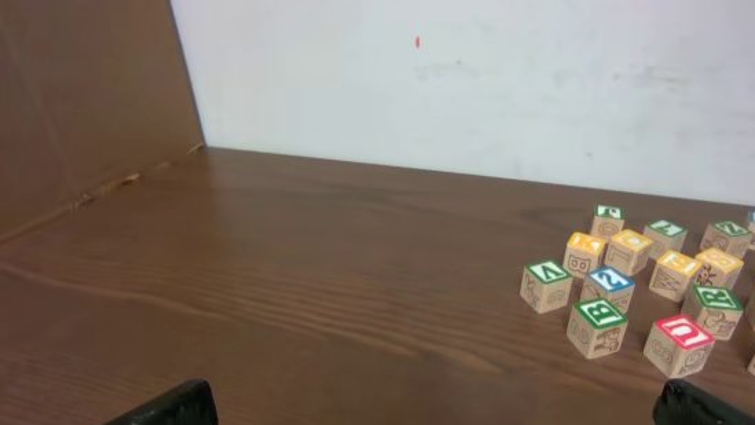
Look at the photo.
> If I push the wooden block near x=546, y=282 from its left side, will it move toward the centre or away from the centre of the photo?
away from the centre
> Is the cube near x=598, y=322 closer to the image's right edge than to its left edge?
yes
